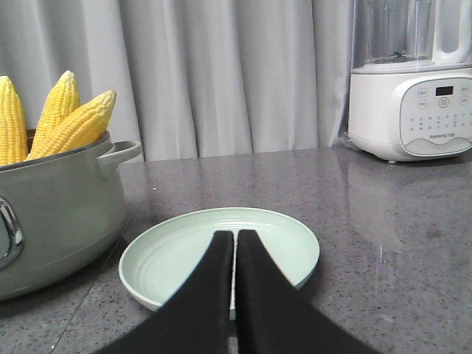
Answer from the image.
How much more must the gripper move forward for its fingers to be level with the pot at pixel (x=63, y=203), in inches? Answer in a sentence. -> In the pointing direction, the distance still to close between the jaws and the pot at pixel (x=63, y=203) is 8.3 inches.
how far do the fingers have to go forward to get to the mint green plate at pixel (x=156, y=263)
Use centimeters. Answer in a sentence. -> Projected onto the approach axis, the distance from the fingertips to the mint green plate at pixel (x=156, y=263) comes to 22.1 centimeters.
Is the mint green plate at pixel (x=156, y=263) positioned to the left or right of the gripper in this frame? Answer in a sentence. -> The side of the gripper that the mint green plate at pixel (x=156, y=263) is on is the left.
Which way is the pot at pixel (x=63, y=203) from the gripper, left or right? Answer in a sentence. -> Measured against the claw, the pot at pixel (x=63, y=203) lies left.
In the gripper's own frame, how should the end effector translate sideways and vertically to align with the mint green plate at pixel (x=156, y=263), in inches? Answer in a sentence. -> To line the gripper up with the mint green plate at pixel (x=156, y=263) in its own frame, it should move 3.2 inches left and 6.4 inches down.
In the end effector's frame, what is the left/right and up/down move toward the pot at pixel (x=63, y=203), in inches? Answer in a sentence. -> To line the gripper up with the pot at pixel (x=63, y=203) in its own frame, it should move 6.4 inches left and 3.4 inches down.
